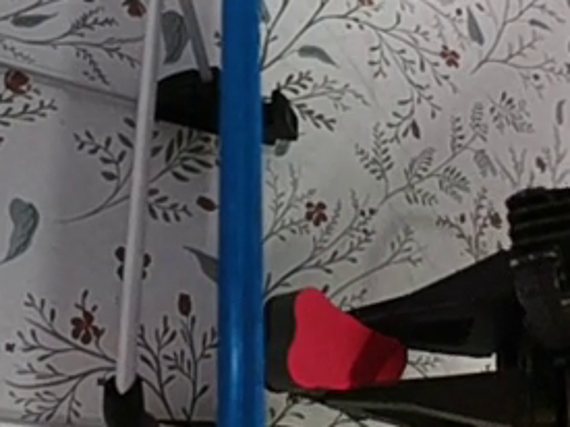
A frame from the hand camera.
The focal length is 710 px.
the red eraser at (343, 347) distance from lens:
26.9 cm
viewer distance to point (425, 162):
41.5 cm
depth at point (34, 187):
27.8 cm
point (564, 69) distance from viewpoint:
55.5 cm
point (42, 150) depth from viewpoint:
28.5 cm
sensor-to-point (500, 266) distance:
26.6 cm
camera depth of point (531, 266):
18.4 cm
